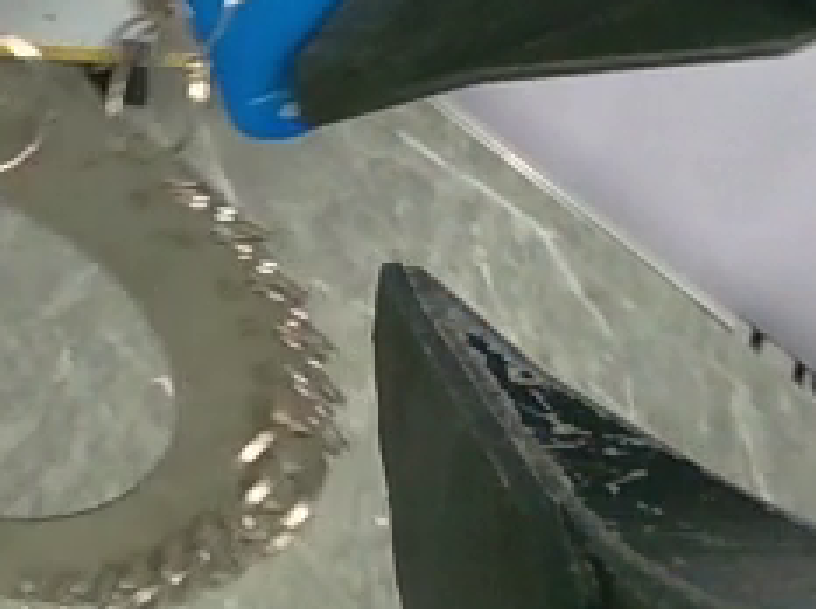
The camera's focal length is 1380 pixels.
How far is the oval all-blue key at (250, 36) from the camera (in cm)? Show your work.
True span ≈ 2.0 cm
Edges: (203, 50), (331, 13)
Span in pixels = sqrt((331 - 203)^2 + (50 - 13)^2) = 133 px
Distance = focal length * true span / span in pixels = 1380 * 2.0 / 133 = 20.8 cm
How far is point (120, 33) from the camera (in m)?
0.660
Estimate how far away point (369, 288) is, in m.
0.664
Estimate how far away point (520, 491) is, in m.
0.086
